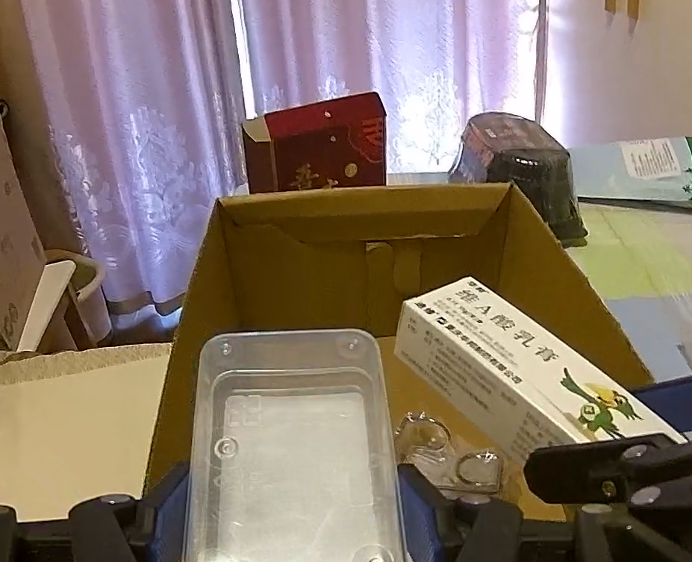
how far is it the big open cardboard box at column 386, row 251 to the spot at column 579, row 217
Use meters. Somewhere around 0.281 meters.
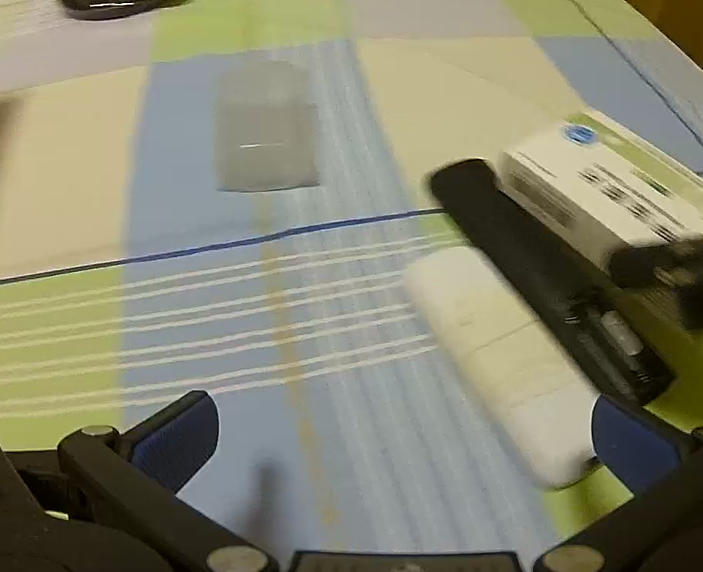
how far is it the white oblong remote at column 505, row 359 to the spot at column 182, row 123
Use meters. Somewhere around 0.223 meters.
